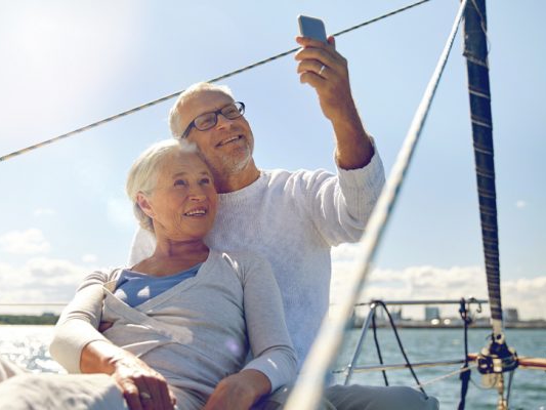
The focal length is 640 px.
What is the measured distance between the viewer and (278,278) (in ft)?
6.01

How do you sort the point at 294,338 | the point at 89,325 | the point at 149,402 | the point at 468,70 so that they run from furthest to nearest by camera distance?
the point at 468,70 > the point at 294,338 > the point at 89,325 > the point at 149,402

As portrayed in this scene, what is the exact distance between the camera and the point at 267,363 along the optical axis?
1.37 metres

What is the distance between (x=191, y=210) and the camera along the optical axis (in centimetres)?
170

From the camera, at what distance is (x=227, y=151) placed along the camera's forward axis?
6.37 feet

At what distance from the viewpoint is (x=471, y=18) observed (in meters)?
2.56

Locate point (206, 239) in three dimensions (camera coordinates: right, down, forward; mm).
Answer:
(-200, 103, 1927)

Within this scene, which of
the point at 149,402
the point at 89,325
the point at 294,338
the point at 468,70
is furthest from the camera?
the point at 468,70

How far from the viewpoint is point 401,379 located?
65.6 ft

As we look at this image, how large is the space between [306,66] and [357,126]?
0.69 ft

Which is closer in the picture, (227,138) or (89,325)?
(89,325)

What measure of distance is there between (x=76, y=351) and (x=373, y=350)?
39021mm

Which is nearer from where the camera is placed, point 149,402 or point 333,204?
point 149,402

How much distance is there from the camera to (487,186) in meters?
2.65

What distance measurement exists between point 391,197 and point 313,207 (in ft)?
4.22

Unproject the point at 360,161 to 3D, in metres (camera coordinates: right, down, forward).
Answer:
(0.23, -0.11, 1.67)

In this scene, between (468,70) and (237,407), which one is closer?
(237,407)

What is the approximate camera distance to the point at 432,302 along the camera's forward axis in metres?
3.35

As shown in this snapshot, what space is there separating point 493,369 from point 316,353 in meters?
2.92

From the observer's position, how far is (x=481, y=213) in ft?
9.09

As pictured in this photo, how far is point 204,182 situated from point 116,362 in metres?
0.62

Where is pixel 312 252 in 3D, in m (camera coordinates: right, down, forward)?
(0.12, 0.14, 1.89)

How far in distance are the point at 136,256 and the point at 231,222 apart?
1.06ft
